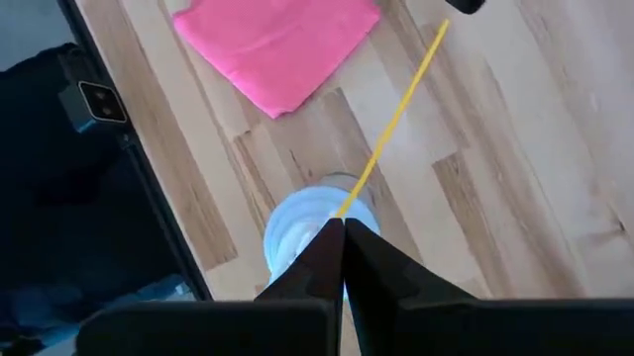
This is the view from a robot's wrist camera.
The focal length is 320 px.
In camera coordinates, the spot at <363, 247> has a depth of 80 millimetres.
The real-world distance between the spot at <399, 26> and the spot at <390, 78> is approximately 50 millimetres.
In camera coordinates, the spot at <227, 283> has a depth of 351 millimetres.
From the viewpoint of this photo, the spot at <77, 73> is 333 millimetres away.
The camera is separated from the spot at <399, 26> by 306 millimetres.
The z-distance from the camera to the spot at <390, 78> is 311 millimetres.
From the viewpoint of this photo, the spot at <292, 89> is 323 millimetres away.
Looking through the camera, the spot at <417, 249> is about 319 millimetres away.
